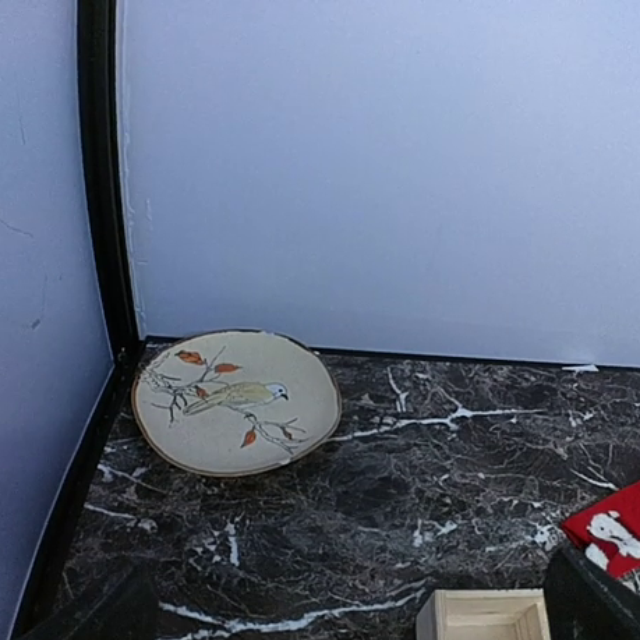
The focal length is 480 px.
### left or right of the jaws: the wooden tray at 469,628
Going by the photo, right.

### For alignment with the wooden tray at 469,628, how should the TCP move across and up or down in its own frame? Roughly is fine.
Go 0.09 metres right and 0.23 metres down.

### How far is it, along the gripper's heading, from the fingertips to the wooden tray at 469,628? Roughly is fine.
The wooden tray at 469,628 is 0.12 metres ahead.

